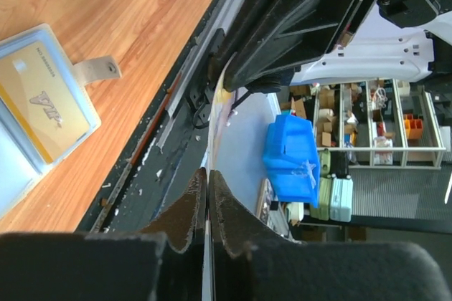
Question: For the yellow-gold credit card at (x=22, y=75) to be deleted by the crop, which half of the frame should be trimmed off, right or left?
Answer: left

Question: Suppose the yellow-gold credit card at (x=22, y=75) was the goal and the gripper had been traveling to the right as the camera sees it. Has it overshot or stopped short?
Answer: overshot

